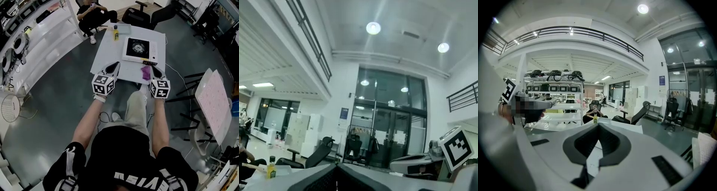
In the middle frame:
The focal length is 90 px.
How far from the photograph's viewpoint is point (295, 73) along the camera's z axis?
207.6 cm

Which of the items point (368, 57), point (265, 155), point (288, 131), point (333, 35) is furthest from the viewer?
point (368, 57)

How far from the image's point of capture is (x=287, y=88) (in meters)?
3.413

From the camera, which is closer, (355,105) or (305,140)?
(305,140)

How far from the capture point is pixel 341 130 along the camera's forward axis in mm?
3270

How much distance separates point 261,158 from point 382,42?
6.146 m

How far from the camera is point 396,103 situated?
4.188 metres

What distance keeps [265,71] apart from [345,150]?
12.995 ft

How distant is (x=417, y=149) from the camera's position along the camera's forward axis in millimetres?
3392

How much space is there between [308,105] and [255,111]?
11.159 feet

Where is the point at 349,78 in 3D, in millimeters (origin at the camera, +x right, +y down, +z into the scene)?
(-396, -764, 4276)

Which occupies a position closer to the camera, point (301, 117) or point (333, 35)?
point (301, 117)

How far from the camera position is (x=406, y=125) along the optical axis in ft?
12.483

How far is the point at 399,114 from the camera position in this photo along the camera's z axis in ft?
13.038

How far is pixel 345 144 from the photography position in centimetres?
302.5

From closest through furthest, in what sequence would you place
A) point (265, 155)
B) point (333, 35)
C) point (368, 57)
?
point (265, 155) → point (333, 35) → point (368, 57)

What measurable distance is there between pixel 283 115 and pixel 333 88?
2883 millimetres

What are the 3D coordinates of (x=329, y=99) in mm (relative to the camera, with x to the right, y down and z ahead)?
(-1215, 140, 3782)

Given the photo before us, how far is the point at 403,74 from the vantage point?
4.816 metres

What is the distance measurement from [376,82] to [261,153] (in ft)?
18.373

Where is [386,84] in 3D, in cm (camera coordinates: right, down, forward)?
(131.8, -51.8, 455.0)

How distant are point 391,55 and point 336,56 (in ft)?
8.543

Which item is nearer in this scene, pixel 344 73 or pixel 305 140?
pixel 305 140
